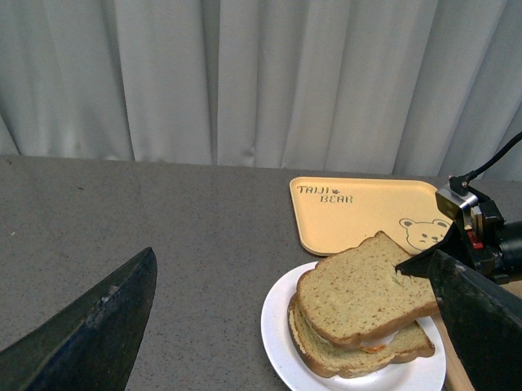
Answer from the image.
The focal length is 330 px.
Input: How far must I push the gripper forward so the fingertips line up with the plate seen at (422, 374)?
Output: 11.6 cm
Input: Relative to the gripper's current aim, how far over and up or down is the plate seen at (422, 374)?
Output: right by 15.5 cm; down by 25.1 cm
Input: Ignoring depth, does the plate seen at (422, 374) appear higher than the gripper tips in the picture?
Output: no
